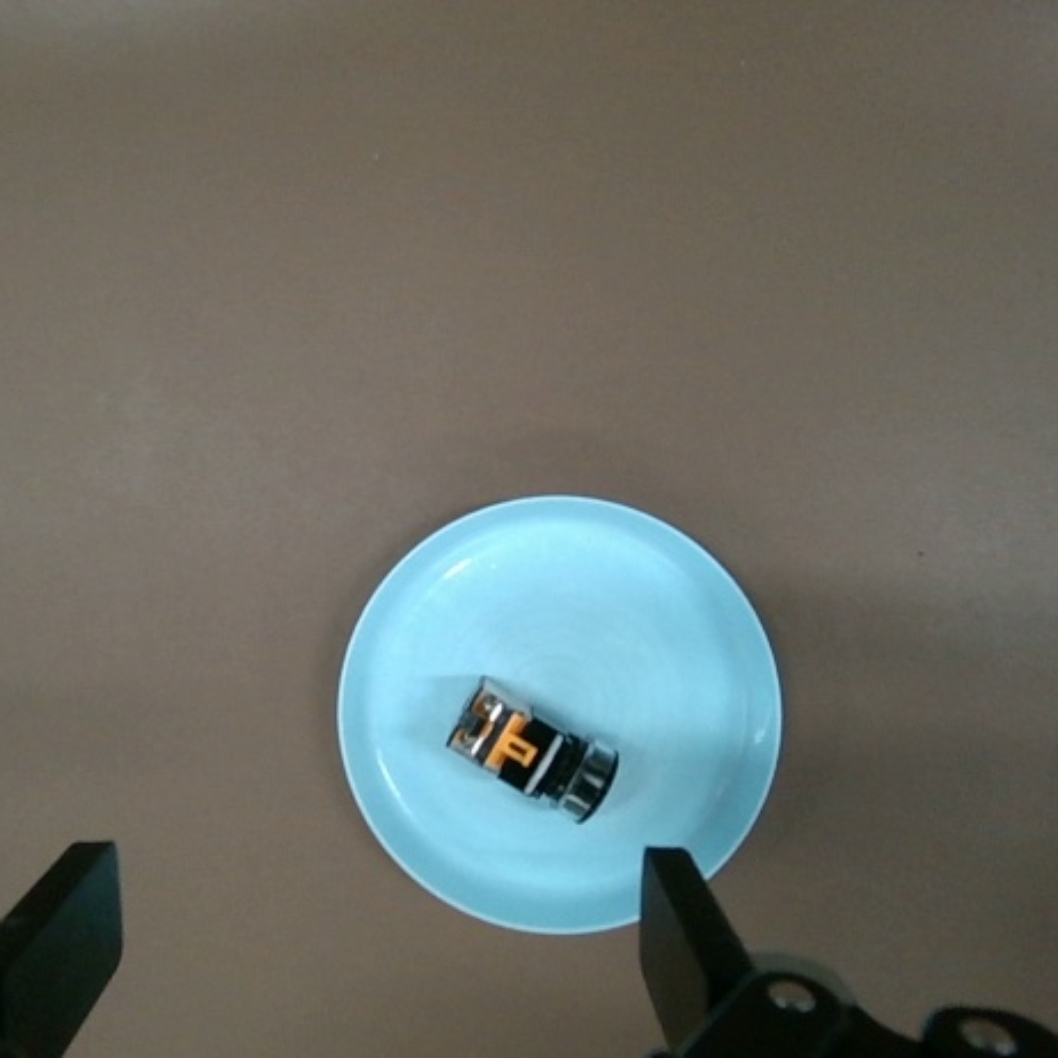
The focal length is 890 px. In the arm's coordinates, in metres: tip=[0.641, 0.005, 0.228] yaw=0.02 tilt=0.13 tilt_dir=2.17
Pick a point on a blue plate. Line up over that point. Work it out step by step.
Blue plate: pixel (573, 601)
Going straight down, the gripper lands at: (451, 710)
Gap right in the image ≈ 0.055 m
Gap up in the image ≈ 0.048 m
Image right, in the arm's axes = (cos(yaw), sin(yaw)) = (cos(0.02), sin(0.02)) = (1.000, 0.020)
Image up, in the arm's axes = (-sin(yaw), cos(yaw)) = (-0.020, 1.000)
Move = gap right · image right + gap up · image up = 0.055 · (1.000, 0.020) + 0.048 · (-0.020, 1.000) = (0.054, 0.049) m
New position = tip + move = (0.641, 0.005) + (0.054, 0.049) = (0.695, 0.054) m
Length of the move = √(0.054² + 0.049²) = 0.073 m
Lined up to begin with (within 0.02 m)? 0.073 ≥ 0.02, so no
